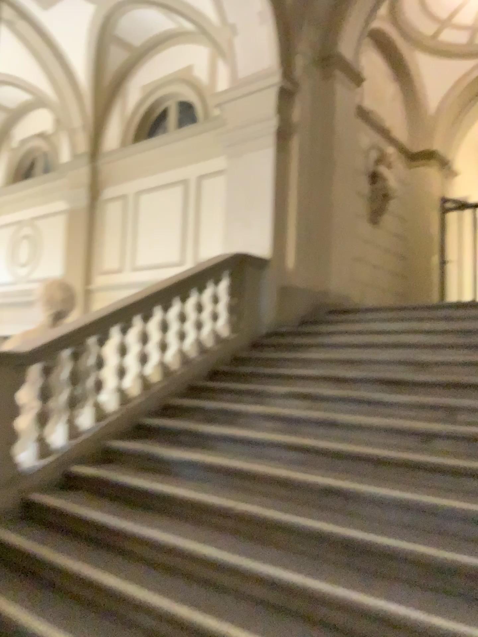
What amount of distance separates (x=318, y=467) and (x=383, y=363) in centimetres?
151

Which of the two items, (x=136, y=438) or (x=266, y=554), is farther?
(x=136, y=438)

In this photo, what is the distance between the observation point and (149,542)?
2.89 meters

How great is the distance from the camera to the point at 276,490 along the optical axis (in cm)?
313

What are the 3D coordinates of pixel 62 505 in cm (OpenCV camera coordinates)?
(-109, 116, 331)

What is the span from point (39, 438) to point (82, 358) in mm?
682

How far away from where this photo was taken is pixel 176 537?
2836 millimetres

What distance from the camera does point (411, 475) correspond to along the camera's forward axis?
2.96 meters

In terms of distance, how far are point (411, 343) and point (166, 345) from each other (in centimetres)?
221

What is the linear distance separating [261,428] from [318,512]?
42.7 inches

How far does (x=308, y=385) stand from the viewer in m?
4.41

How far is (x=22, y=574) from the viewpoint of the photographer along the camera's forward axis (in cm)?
302

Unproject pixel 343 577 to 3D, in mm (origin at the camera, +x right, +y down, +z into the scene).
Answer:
(453, 1141, 2357)

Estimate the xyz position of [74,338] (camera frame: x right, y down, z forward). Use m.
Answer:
(-1.29, 0.17, 4.20)

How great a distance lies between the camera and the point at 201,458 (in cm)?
357

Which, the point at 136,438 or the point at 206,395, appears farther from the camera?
the point at 206,395

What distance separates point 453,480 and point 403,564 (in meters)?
0.62

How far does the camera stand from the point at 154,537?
9.45 ft

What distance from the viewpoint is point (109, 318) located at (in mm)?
4461

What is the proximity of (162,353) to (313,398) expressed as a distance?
1499 mm

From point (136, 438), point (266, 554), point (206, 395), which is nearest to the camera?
point (266, 554)

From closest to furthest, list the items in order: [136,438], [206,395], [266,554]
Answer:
[266,554] < [136,438] < [206,395]
